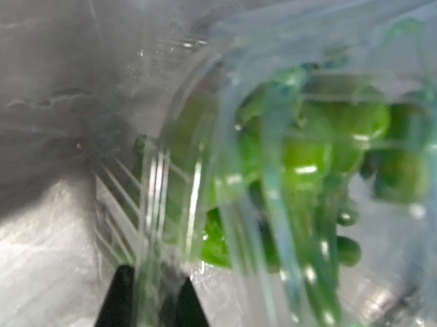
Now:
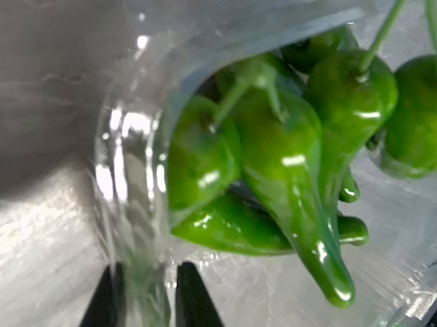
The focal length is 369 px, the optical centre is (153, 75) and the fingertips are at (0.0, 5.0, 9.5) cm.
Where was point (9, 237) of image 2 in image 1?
out of view
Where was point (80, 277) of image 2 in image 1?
[45, 316]
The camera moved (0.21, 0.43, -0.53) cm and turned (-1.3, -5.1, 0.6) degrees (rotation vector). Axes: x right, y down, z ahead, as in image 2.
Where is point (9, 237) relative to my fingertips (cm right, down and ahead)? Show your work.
In image 1: out of view, so can't triangulate
Estimated depth ≈ 10.8 cm
Right of the camera ≈ -4.2 cm
Down from the camera ≈ 4.4 cm
Offset = (right, down, depth) − fingertips = (-4.2, 4.4, 10.8) − (0.0, 5.0, 9.5) = (-4.2, -0.6, 1.3) cm
Between the fingers? maybe
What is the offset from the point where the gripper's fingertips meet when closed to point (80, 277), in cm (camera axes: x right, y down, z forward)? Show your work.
In image 1: (45, 316)
Lens distortion: small
Corrected for the turn = (45, 316) rotated by (1.3, 5.1, -0.6) degrees = (83, 300)
Disparity in y = 300 − 277 = 23 px
Pixels from centre = 300 − 75 = 225 px
Depth = (focal length × move down − pixels from centre × move ahead) ÷ disparity = (369 × 0.43 − 225 × (-0.53)) ÷ 23 = (158.67 − (-119.25)) ÷ 23 = 277.92 ÷ 23 = 12.1 cm
Right of the camera ≈ -2.4 cm
Down from the camera ≈ 6.2 cm
Offset = (right, down, depth) − fingertips = (-2.4, 6.2, 12.1) − (0.0, 5.0, 9.5) = (-2.4, 1.2, 2.6) cm
Between the fingers? no
